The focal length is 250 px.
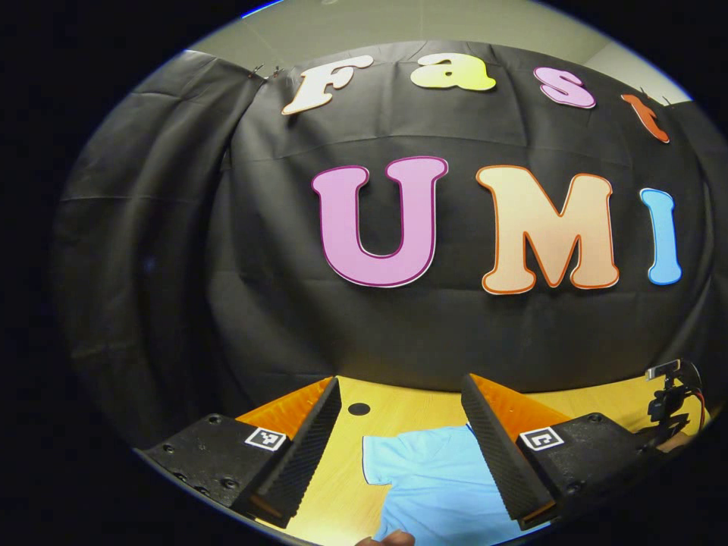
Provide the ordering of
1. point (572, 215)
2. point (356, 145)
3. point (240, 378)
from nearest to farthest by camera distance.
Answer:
point (572, 215) < point (356, 145) < point (240, 378)

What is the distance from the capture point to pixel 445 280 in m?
0.467

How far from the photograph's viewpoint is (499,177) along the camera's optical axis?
1.316 ft

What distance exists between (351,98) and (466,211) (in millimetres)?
509

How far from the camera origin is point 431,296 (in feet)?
1.586

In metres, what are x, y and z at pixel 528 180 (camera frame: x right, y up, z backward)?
(0.326, 0.221, -0.378)

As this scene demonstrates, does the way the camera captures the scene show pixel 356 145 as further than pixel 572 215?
Yes

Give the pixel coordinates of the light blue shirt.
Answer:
[435,485]

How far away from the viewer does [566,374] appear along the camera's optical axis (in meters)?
0.369

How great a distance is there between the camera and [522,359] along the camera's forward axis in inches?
16.87

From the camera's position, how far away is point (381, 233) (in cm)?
50.8

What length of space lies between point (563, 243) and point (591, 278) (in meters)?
0.108

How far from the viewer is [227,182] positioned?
2.182ft

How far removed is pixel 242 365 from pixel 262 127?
0.899 m

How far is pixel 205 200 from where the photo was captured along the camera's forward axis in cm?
63.0

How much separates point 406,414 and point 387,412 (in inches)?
1.70

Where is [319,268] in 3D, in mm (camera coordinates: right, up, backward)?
(-106, 13, -569)

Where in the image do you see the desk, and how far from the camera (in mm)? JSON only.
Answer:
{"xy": [382, 413], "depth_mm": 469}

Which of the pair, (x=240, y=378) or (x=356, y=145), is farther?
(x=240, y=378)
